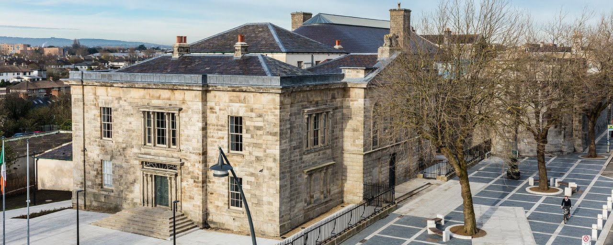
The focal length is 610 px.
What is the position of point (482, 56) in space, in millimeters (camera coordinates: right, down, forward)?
(8348, -3155, 29094)

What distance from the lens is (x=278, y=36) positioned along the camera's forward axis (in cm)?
4509

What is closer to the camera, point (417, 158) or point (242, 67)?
point (242, 67)

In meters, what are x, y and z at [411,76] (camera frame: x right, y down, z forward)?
(5.31, -2.35, 31.05)

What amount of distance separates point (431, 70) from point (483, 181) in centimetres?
1511

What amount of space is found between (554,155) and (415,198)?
21.0 metres

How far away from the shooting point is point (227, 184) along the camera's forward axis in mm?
31016

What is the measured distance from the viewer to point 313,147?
3312 cm

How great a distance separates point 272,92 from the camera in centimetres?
2922

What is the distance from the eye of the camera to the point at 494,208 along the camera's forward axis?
115ft

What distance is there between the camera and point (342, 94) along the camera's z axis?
35.8 meters

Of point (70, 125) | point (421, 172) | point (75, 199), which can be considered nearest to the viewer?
point (75, 199)

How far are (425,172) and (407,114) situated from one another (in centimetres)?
1380

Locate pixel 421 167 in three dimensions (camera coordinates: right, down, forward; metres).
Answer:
(8.46, 3.30, 45.09)

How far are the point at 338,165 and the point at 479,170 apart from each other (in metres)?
15.8

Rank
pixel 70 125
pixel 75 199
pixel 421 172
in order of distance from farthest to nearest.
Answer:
pixel 70 125, pixel 421 172, pixel 75 199

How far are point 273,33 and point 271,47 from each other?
1901mm

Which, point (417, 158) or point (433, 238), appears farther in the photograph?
point (417, 158)

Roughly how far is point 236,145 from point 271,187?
2.95 metres

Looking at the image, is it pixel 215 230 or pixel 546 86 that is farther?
pixel 546 86

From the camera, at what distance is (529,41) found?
46094 mm

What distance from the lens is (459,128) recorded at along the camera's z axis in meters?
30.7

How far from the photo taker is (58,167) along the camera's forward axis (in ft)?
149
